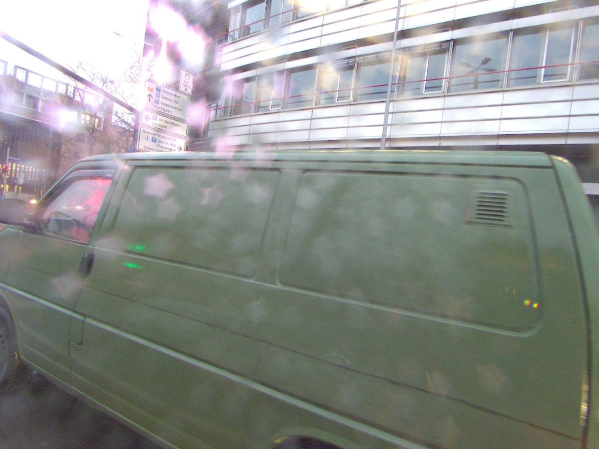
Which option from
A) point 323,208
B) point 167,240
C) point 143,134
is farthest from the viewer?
point 143,134

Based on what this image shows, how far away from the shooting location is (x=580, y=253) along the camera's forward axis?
1.11 m

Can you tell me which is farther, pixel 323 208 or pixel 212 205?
pixel 212 205

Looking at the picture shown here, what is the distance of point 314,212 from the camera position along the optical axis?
4.84ft

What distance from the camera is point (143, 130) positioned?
50.5 feet

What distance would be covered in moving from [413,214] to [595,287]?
0.54m

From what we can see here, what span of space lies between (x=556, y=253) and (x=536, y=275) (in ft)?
0.28

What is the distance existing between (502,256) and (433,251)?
22cm

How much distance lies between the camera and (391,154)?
5.17 ft

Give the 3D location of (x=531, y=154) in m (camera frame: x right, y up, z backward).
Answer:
(0.85, 0.25, -1.37)

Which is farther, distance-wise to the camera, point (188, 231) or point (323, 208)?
point (188, 231)

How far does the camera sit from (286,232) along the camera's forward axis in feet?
5.52

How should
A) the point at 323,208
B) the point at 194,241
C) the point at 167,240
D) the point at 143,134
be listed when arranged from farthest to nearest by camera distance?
1. the point at 143,134
2. the point at 167,240
3. the point at 194,241
4. the point at 323,208

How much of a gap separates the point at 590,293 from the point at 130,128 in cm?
1677

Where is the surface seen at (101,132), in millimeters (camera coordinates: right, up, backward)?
(-7998, 3571, -14887)

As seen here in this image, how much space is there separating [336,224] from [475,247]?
1.64 ft

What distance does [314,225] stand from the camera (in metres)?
1.47

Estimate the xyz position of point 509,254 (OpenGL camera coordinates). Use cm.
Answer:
(71, -10, -125)

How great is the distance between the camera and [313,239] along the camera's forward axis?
1.47 metres

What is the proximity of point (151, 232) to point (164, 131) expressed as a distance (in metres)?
15.3

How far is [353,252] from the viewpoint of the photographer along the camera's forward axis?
150 cm

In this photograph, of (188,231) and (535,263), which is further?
(188,231)

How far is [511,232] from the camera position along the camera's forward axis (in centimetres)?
130
